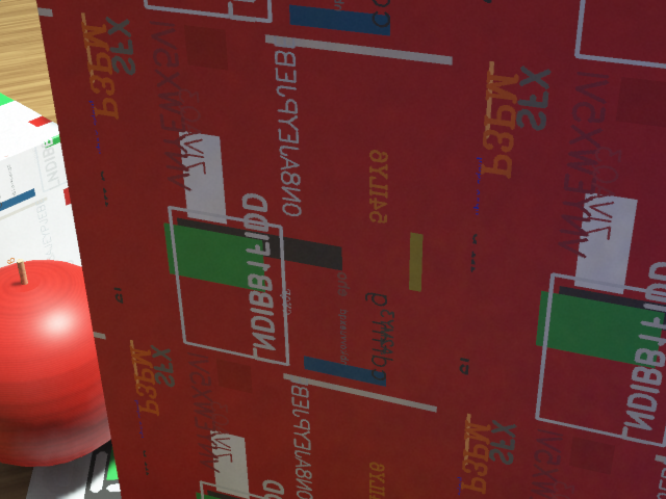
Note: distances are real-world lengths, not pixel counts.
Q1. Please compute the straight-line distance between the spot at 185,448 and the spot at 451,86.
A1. It's about 14.5 cm.

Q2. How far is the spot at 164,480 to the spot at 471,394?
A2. The distance is about 10.9 cm.

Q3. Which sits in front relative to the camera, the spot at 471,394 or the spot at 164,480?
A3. It looks like the spot at 471,394 is nearer.

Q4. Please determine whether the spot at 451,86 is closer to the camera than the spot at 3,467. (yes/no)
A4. Yes.

